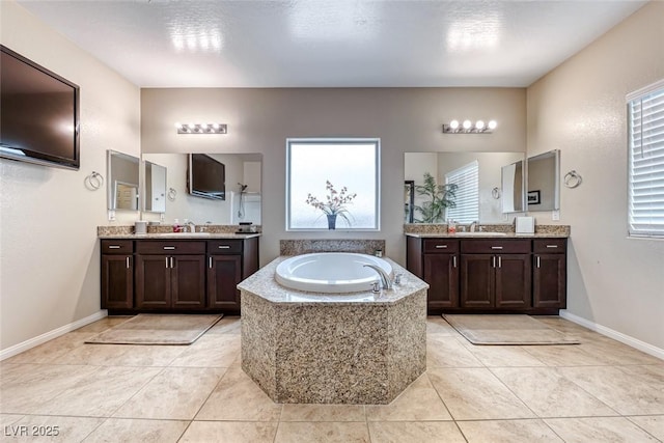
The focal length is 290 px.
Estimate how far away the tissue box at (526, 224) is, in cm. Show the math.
Endpoints: (514, 225), (535, 225)
True size ≈ 24.6 cm
Size in the image = 535 - 514 = 21 px
Distance = focal length * true size / size in the image = 290 * 24.6 / 21 = 339.7 cm
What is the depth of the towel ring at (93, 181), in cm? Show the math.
Endpoints: (93, 171), (93, 191)
True size ≈ 20.5 cm
Size in the image = 191 - 171 = 20 px
Distance = focal length * true size / size in the image = 290 * 20.5 / 20 = 297.2 cm
